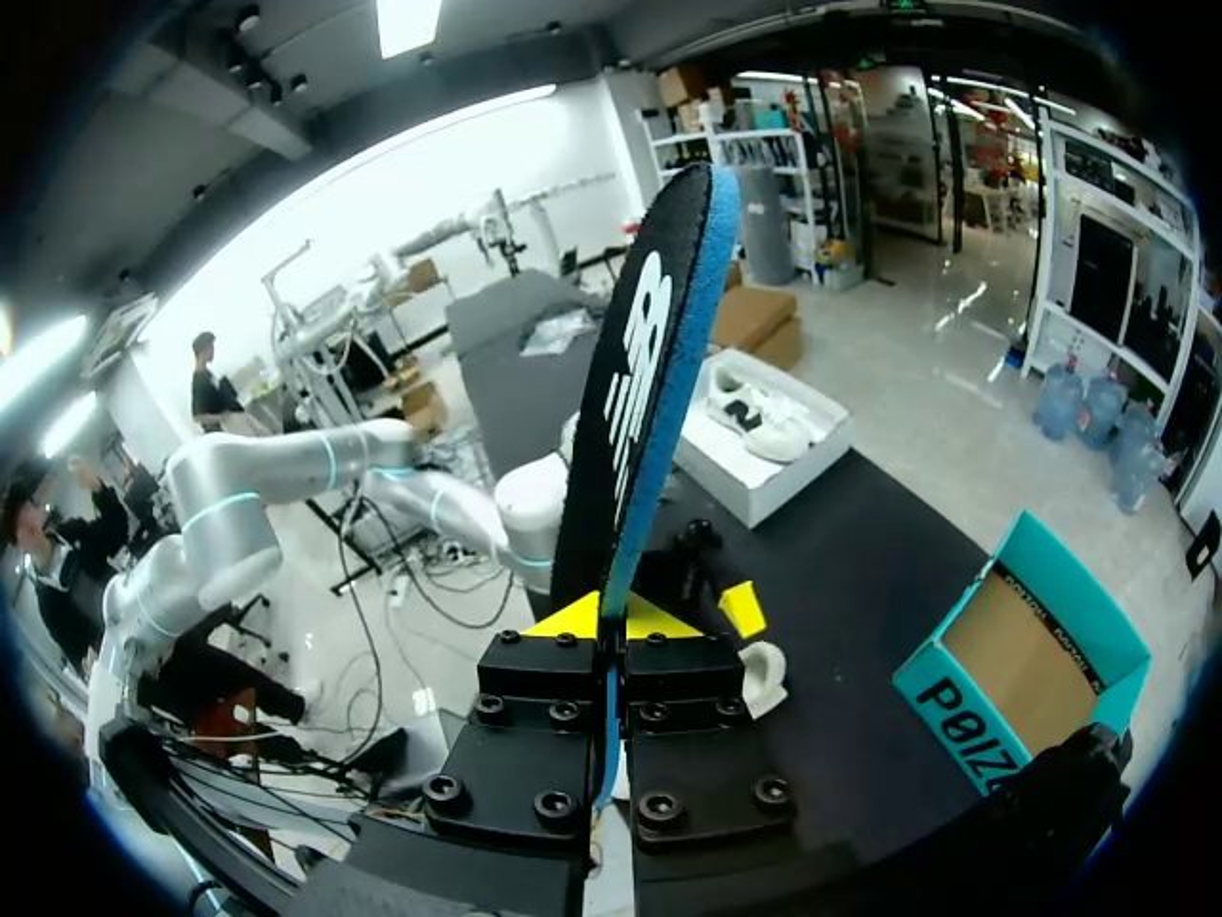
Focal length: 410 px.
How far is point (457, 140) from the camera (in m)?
3.287
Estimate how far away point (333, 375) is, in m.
1.661
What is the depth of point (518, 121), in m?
3.433
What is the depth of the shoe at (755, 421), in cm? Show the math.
True size ≈ 11.1 cm
Edges: (745, 442), (769, 394)
Size in pixels = √((769 - 745)² + (442 - 394)²) = 54 px
Depth = focal length × true size / size in pixels = 410 × 11.1 / 54 = 84.3 cm
